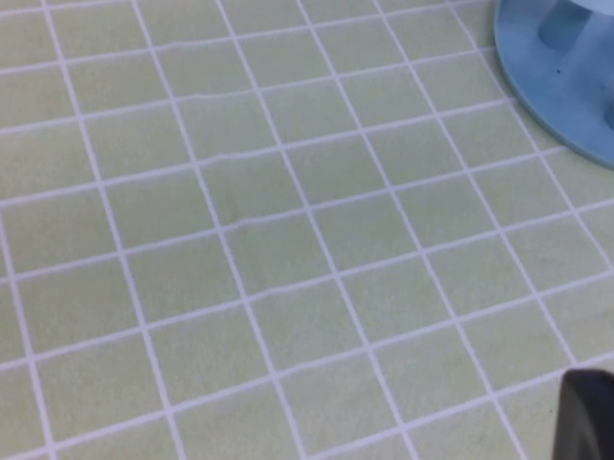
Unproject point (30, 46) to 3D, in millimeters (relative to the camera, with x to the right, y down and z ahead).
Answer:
(-151, -100, 431)

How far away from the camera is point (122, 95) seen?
422 mm

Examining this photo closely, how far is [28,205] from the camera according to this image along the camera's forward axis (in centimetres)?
37.8

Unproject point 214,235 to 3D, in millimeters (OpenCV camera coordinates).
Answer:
(-46, 3, 383)

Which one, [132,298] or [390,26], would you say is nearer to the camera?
[132,298]

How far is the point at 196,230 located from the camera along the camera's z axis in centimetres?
38.3

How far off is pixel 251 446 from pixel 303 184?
0.14 metres

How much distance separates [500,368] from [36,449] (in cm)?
20.7

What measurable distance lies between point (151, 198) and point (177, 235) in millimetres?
25

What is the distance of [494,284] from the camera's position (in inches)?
15.36

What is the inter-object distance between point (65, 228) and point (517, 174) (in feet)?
0.79

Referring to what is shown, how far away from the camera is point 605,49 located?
1.613ft

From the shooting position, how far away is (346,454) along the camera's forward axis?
0.34 meters

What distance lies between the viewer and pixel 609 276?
402 millimetres

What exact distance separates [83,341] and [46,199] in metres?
0.08

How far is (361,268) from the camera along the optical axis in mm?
384

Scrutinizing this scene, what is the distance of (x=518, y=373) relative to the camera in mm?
366

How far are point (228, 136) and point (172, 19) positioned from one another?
89 mm

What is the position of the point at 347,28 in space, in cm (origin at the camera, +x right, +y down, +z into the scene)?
(2.4, -12.2, 47.2)
